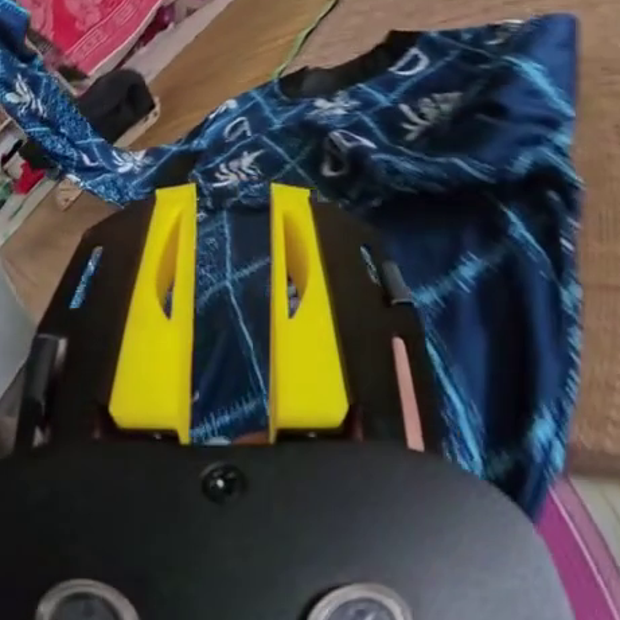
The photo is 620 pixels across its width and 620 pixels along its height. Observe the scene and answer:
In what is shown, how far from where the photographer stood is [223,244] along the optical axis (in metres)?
0.48

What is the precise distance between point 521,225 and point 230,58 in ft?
3.50

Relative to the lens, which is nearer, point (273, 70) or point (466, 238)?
point (466, 238)

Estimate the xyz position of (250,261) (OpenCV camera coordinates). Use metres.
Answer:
(-0.068, -0.055, 0.438)

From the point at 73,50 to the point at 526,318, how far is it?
3.32 meters

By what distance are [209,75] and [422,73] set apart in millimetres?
807

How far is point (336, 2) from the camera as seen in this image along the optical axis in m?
0.79

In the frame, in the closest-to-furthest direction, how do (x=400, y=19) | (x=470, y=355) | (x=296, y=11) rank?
(x=470, y=355)
(x=400, y=19)
(x=296, y=11)

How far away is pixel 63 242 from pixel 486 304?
0.96 m

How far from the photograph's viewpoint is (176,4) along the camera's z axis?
2.40 m

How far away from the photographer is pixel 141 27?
2309 millimetres

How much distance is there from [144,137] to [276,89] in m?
0.55

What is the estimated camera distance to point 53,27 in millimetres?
1915

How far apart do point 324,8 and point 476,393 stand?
1.00 m

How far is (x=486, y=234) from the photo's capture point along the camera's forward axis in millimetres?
303

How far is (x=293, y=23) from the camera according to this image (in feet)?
2.82

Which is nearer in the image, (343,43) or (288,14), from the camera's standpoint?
(343,43)

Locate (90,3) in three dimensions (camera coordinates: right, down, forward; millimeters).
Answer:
(-1723, -2366, 2001)

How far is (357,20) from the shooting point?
676 mm

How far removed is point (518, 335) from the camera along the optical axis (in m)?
0.26

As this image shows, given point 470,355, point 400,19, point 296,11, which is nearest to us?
point 470,355

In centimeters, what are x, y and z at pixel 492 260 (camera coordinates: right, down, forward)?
(14.7, -3.2, 29.2)

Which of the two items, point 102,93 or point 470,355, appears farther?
point 102,93
